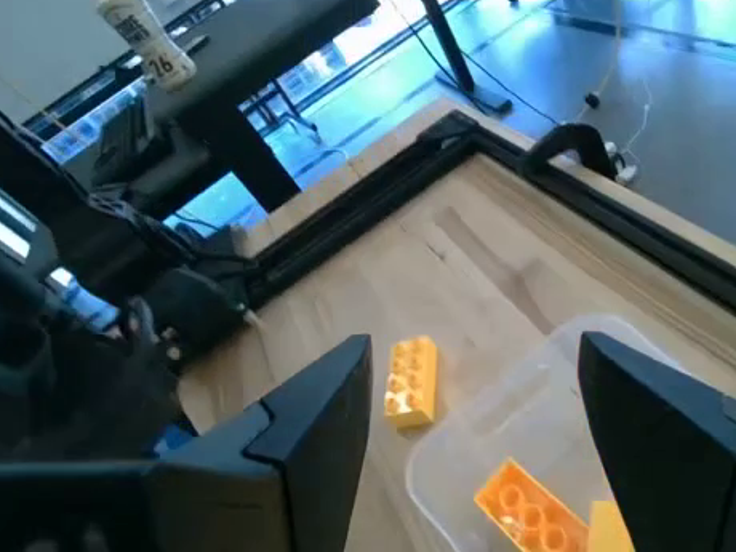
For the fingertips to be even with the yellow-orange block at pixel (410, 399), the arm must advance 0.21m.
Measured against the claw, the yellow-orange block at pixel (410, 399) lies left.
